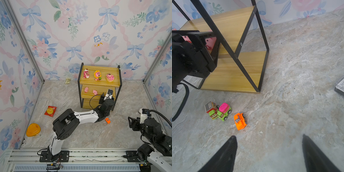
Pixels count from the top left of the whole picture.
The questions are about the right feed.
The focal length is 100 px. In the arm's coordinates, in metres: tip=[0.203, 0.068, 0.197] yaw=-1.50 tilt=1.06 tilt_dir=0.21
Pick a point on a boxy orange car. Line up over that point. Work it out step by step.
Boxy orange car: pixel (240, 121)
Going straight down, the gripper lands at: (285, 147)
Error right in the image ≈ -0.127 m
Error up in the image ≈ 0.065 m
Image right, in the arm's axes = (cos(yaw), sin(yaw)) = (cos(-1.50), sin(-1.50)) = (0.071, -0.997)
Image up, in the arm's axes = (-sin(yaw), cos(yaw)) = (0.997, 0.071)
Move = error right × image right + error up × image up = -0.127 × (0.071, -0.997) + 0.065 × (0.997, 0.071) = (0.056, 0.131) m
New position = tip + move = (0.203, 0.068) + (0.056, 0.131) = (0.259, 0.199) m
Length of the move = √(0.056² + 0.131²) = 0.142 m
Already lined up (within 0.02 m)? 0.142 ≥ 0.02, so no
